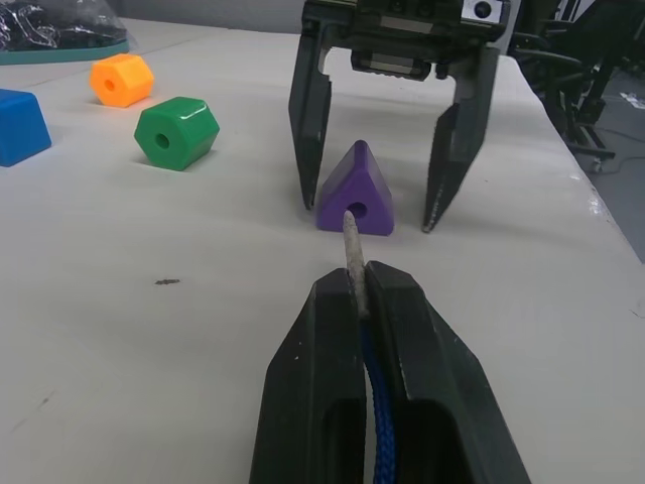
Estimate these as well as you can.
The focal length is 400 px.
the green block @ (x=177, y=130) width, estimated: 39 mm
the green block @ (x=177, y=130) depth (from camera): 186 mm
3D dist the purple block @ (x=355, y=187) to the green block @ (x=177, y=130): 93 mm
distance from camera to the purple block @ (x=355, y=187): 152 mm
